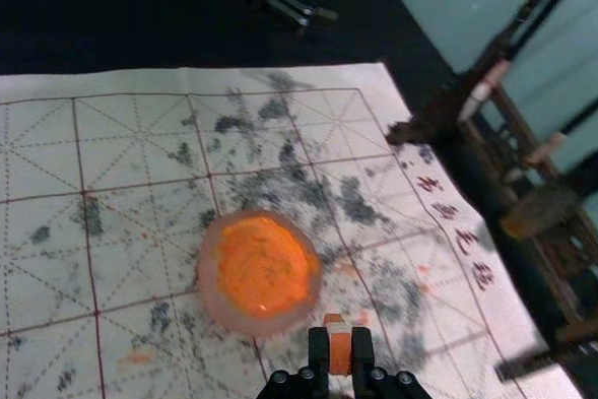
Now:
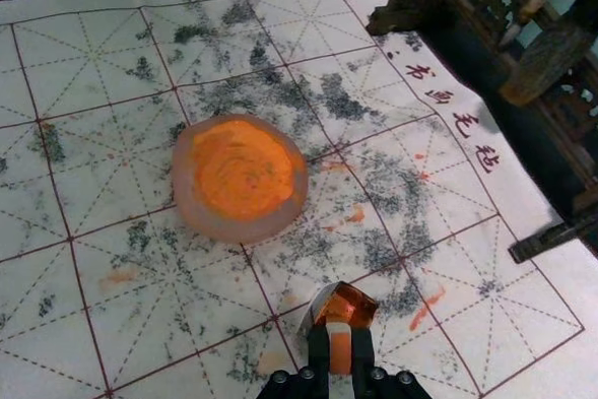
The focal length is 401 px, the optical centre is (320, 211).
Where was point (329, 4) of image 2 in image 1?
[355, 110]
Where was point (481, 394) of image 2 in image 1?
out of view
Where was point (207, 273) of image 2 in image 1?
[219, 362]
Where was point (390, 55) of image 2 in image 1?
[404, 165]
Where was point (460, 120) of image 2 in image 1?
[461, 236]
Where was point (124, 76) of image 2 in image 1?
[166, 159]
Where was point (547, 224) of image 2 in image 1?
[532, 348]
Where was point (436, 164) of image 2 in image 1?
[436, 278]
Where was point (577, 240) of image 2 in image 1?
[558, 366]
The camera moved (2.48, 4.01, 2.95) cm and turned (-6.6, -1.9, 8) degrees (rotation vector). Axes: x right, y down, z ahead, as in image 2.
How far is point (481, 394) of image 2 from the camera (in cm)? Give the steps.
Match in image 1: out of view, so can't triangulate
Estimated depth ≈ 25.0 cm
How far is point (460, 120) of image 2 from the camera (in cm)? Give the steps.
Match in image 1: (461, 236)
Lens distortion: small
Without the rotation = (461, 236) rotated by (6.6, 1.9, -8) degrees = (475, 169)
Shift in y = 169 - 120 = 49 px
Pixels from centre = 169 - 211 = -42 px
Depth = (focal length · move down - pixels from centre · move ahead) / shift = (401 · 4.01 - (-42) · 2.95) / 49 = (1608.01 - (-123.9)) / 49 = 1731.91 / 49 = 35.3 cm
